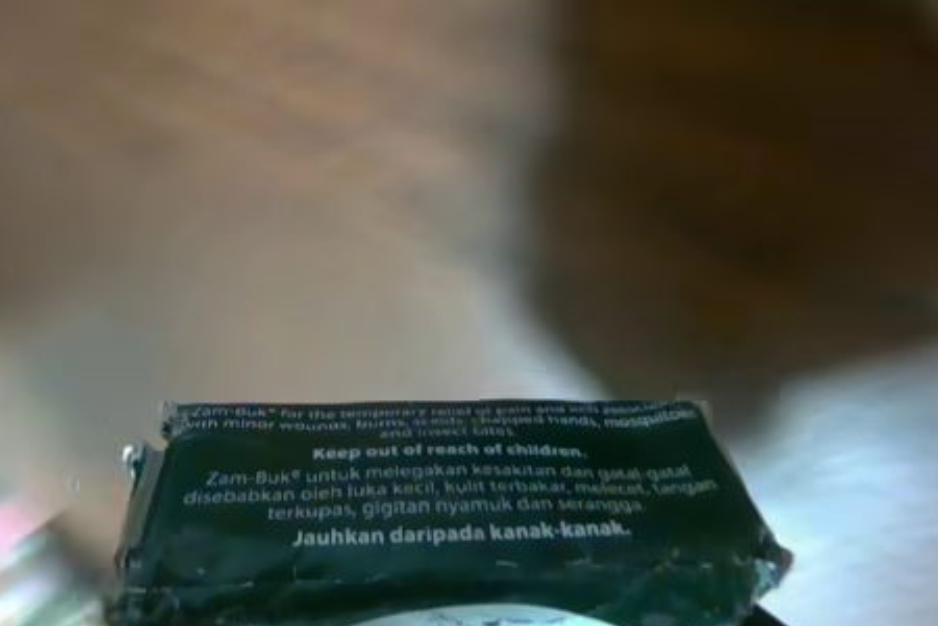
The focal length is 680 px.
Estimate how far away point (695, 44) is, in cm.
7.9
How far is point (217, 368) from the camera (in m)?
0.201
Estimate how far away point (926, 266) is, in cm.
7.8
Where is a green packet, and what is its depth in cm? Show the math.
Position in the image: (434, 574)
Endpoints: (119, 577), (782, 573)
Size in pixels = sqrt((782 - 119)**2 + (577 - 573)**2) = 663 px
Real size ~ 6.0 cm
Distance = focal length * real size / size in pixels = 680 * 6.0 / 663 = 6.2 cm
